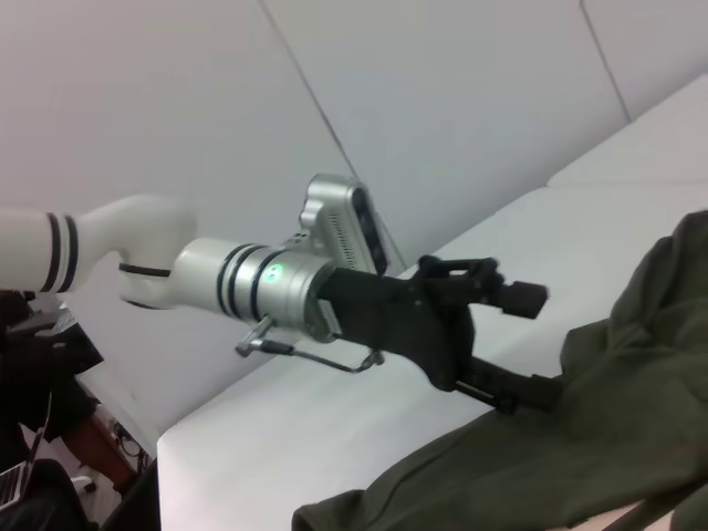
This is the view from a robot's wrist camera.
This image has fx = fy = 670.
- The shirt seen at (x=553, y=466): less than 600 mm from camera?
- yes
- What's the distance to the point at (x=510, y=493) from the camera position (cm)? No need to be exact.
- roughly 37 cm
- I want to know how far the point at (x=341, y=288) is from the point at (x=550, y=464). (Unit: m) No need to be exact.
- roughly 0.17 m
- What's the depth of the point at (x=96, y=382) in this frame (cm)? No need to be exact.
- roughly 186 cm
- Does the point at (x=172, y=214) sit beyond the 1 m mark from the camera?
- no
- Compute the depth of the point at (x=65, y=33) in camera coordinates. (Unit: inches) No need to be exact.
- roughly 32 in
